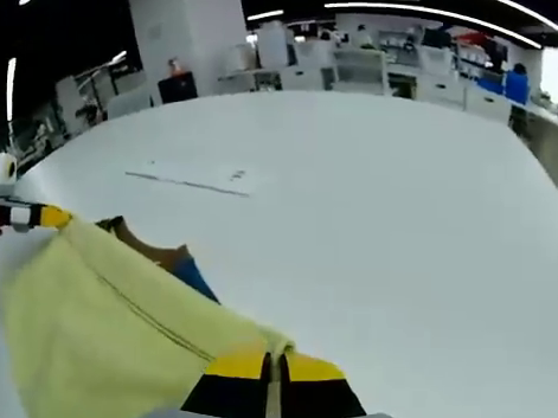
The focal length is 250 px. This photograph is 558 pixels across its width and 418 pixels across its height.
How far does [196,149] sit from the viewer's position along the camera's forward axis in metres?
0.404

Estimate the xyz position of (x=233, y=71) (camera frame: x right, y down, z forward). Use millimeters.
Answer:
(-432, -1404, 2246)

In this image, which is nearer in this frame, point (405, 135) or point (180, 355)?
point (180, 355)

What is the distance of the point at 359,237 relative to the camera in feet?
0.619

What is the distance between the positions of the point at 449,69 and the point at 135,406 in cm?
219.7

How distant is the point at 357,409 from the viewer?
0.057 m

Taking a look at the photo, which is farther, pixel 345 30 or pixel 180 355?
pixel 345 30

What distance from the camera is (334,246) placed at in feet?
0.604

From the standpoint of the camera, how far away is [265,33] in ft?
6.159

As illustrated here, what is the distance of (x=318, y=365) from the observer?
83mm

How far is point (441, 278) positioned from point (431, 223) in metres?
0.062

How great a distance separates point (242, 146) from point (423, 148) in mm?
274

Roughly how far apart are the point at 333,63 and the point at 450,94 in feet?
3.090

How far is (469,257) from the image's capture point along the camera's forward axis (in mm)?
154

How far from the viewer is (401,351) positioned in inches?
4.36

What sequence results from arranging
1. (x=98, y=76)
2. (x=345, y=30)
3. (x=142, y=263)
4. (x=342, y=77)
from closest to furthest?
(x=142, y=263)
(x=342, y=77)
(x=98, y=76)
(x=345, y=30)

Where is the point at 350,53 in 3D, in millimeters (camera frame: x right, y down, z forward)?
(552, -1206, 1617)

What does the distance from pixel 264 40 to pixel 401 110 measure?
1.977 meters

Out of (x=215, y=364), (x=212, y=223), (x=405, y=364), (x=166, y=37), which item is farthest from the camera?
(x=166, y=37)

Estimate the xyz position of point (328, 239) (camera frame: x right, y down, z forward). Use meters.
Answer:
(0.039, 0.024, 0.191)

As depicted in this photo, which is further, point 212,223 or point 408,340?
point 212,223

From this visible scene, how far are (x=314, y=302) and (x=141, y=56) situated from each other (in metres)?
3.522

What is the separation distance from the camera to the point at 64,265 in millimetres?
188
